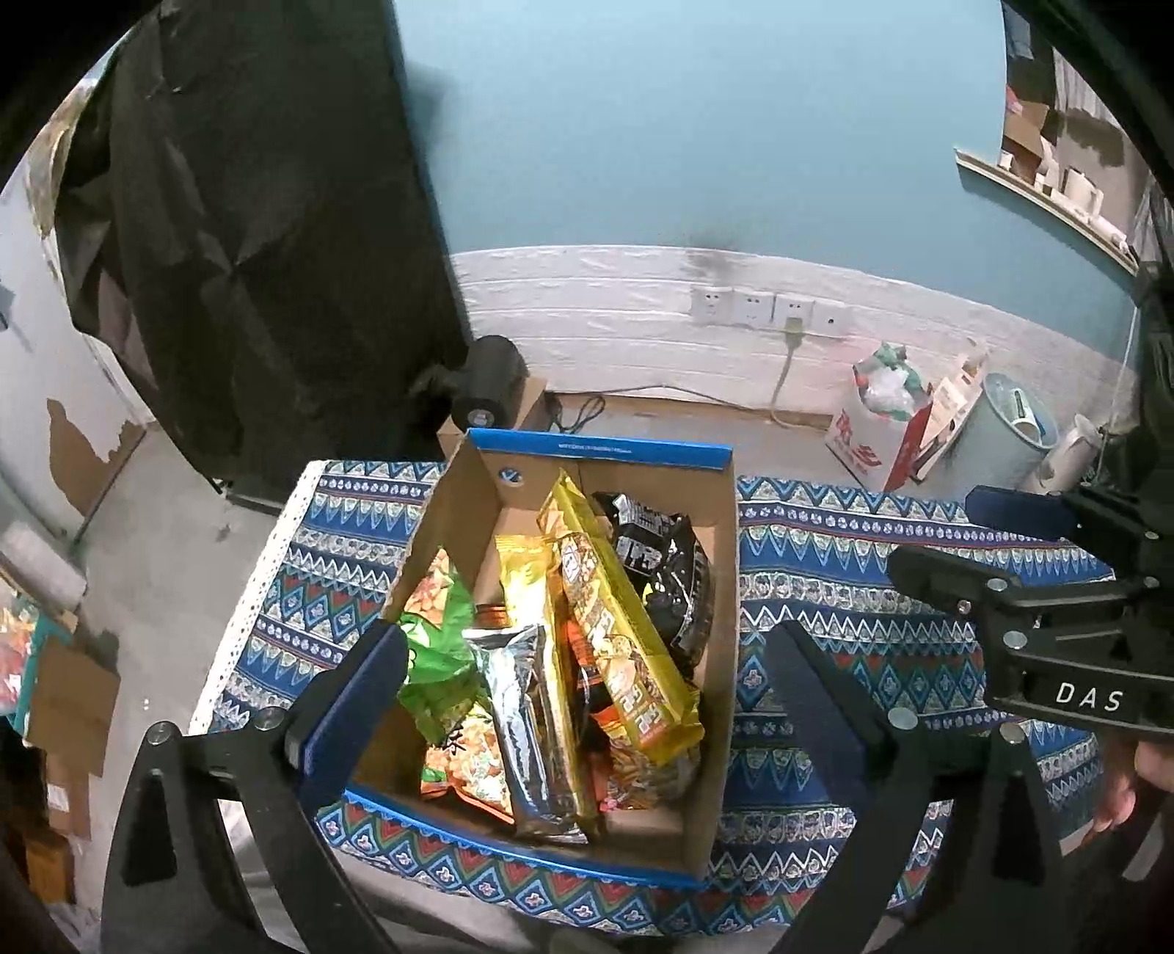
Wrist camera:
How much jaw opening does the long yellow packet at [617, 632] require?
4.0 cm
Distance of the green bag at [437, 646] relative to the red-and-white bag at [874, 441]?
82.4 cm
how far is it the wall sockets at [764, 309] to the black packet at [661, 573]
71.6 cm
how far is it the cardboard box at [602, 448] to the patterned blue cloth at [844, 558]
25.7 cm
